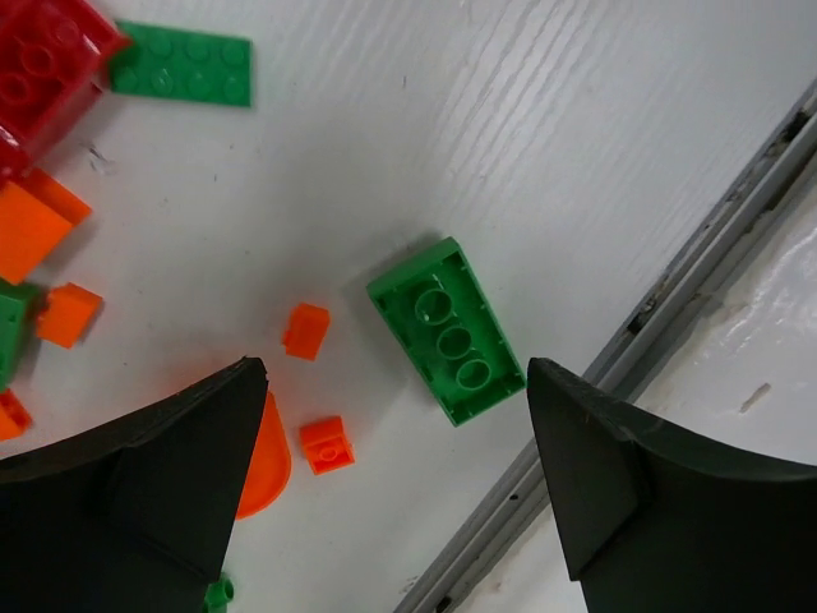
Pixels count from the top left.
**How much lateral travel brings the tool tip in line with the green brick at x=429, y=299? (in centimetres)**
1.2 cm right

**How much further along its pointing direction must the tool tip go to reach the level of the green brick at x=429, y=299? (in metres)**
0.024 m

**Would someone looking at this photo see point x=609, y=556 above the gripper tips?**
no

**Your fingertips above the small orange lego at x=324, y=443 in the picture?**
yes

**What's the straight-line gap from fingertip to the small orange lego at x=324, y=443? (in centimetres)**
5.2 cm

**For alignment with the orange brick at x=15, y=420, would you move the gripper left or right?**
left

